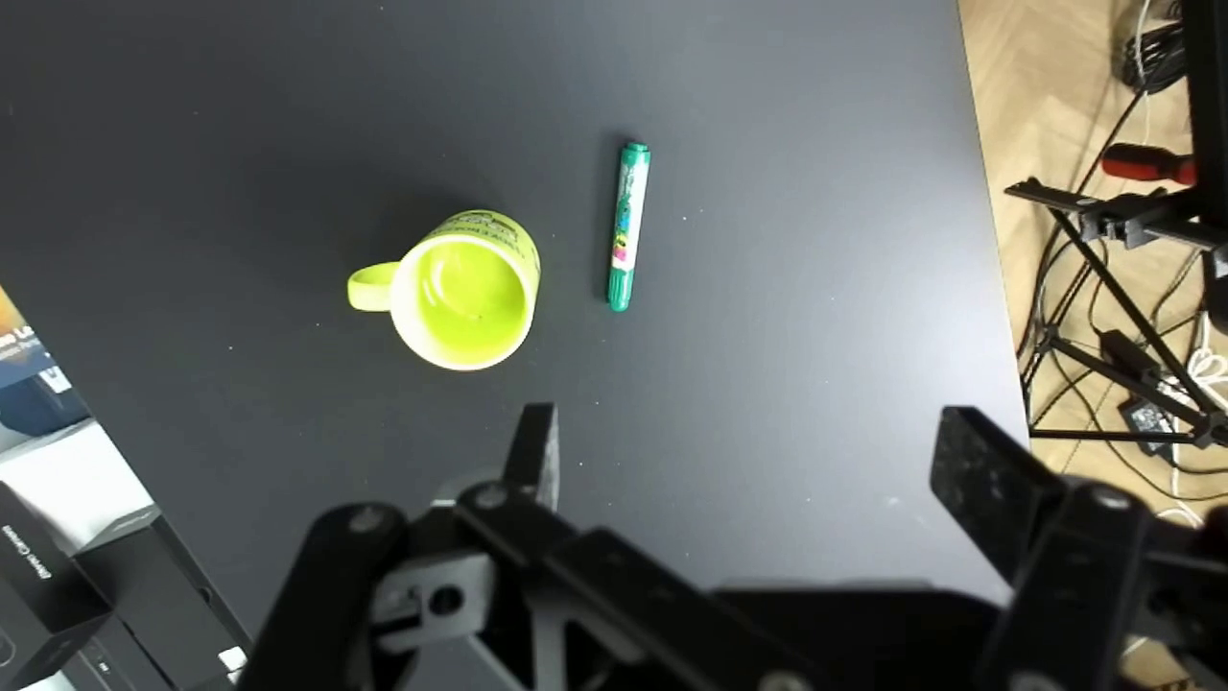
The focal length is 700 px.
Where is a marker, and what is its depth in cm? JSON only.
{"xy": [627, 226], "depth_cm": 49.1}
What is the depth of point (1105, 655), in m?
0.075
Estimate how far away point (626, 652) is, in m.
0.080
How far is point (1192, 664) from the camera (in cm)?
11.2
